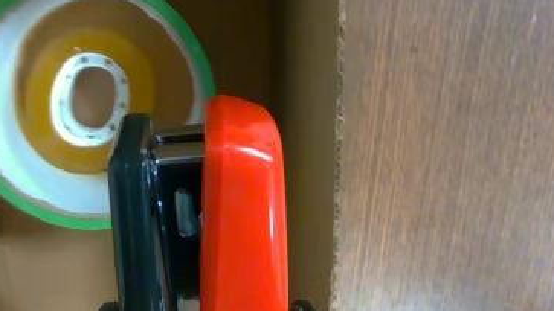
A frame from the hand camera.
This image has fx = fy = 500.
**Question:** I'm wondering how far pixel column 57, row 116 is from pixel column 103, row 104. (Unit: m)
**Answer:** 0.021

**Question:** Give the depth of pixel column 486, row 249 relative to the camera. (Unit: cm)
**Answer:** 26.2

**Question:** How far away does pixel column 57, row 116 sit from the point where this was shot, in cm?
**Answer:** 19.7

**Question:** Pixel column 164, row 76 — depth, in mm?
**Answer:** 197

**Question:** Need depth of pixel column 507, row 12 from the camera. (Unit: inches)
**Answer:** 9.1

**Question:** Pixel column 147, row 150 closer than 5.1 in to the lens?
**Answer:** Yes.

